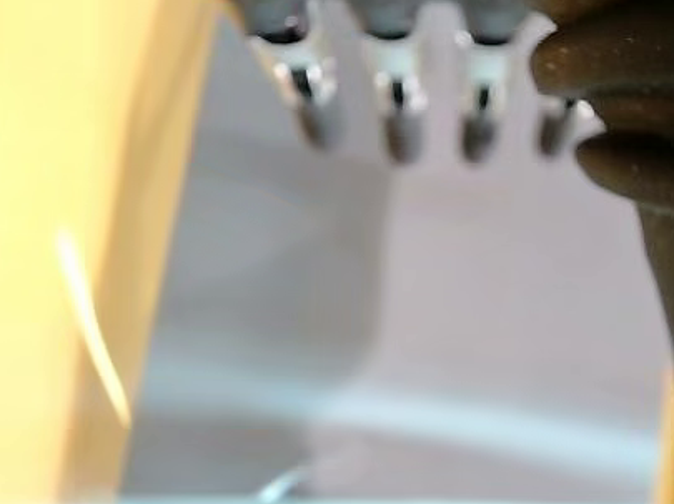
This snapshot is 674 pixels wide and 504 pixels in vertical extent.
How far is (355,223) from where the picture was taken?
2.638 ft

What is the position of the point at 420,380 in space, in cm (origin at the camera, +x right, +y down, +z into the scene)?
(13.8, 20.9, 80.2)

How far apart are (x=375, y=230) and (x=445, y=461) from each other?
0.39 m

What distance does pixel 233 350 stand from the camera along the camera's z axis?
2.602 ft

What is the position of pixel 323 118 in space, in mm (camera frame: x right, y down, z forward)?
(-3, -42, 162)

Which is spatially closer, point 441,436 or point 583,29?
point 583,29

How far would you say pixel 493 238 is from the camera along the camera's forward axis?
2.643 feet

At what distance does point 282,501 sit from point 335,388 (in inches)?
7.50

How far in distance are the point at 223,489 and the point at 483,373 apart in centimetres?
44.0

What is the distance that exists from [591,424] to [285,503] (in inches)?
20.59

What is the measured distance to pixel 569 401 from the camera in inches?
31.68

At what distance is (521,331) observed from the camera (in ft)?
2.64

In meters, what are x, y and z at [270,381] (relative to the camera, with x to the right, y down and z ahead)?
(-0.097, 0.201, 0.799)

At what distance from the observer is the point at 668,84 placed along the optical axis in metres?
0.06

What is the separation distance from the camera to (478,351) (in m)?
0.80

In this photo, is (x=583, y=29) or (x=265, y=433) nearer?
(x=583, y=29)

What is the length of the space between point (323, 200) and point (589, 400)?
0.56m

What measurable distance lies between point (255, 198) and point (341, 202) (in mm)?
130

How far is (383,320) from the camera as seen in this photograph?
804 millimetres

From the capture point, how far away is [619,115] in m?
0.07
